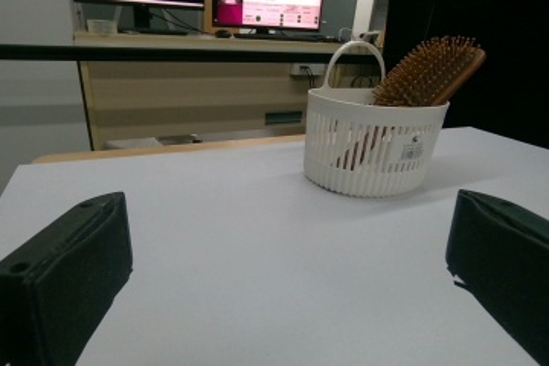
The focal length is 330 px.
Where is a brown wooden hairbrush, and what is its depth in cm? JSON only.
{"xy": [420, 84], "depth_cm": 38.0}
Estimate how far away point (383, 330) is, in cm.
20.1
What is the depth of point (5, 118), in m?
1.214
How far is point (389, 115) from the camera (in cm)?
31.8
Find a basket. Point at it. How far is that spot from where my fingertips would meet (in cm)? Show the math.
Where the fingertips would meet: pixel (281, 205), depth ≈ 11.4 cm
Basket: pixel (368, 141), depth ≈ 33.2 cm
Ahead = object depth - fingertip depth = 33.2 - 11.4 = 21.8 cm
Right of the fingertips ≈ 10.6 cm
Down from the fingertips ≈ -5.0 cm
Distance = sqrt(ahead^2 + right^2 + down^2) = sqrt(21.8^2 + 10.6^2 + (-5.0)^2) = 24.8 cm
